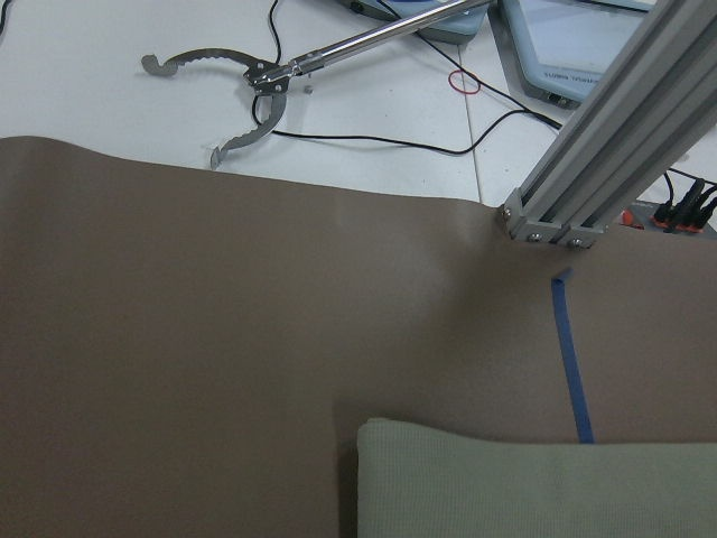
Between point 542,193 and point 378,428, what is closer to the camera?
point 378,428

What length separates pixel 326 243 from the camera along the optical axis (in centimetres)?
34.9

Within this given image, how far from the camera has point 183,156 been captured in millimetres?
490

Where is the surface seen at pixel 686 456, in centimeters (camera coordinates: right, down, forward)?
(20.5, 11.6, 32.5)

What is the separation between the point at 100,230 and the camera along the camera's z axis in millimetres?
320

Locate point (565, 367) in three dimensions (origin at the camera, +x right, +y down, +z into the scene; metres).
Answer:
(0.134, 0.062, 0.340)

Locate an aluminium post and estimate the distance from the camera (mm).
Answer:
(605,147), 307 mm

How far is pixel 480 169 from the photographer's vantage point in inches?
22.23

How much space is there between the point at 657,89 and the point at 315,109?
362mm

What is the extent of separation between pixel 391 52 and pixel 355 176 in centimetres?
21.1

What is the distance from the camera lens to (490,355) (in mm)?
332

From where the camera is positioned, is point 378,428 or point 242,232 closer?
point 378,428

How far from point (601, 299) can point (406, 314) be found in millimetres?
149

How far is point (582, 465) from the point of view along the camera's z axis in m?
0.31

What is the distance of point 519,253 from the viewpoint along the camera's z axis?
0.38 m

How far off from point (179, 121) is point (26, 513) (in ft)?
1.23

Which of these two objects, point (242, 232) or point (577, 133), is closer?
point (577, 133)

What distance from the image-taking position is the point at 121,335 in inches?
11.44
